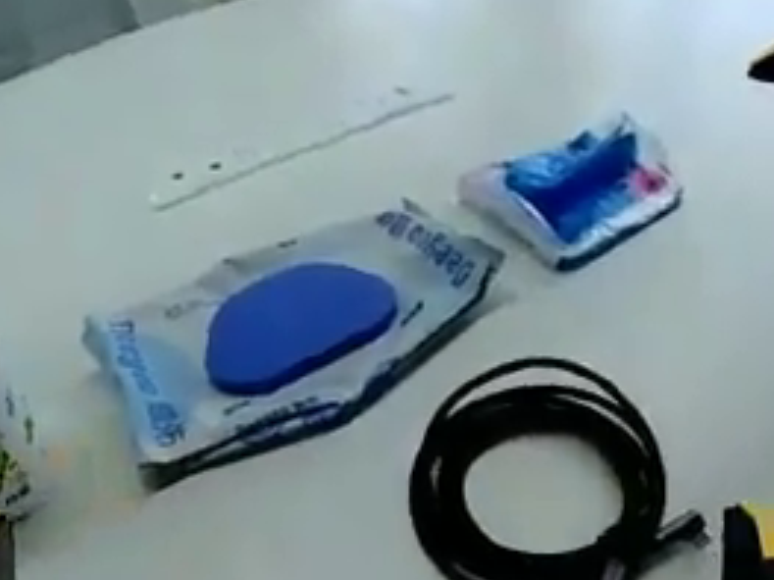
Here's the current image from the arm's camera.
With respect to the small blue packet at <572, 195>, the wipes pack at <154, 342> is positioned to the left in the frame.
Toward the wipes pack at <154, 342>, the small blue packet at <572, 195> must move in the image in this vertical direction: down.
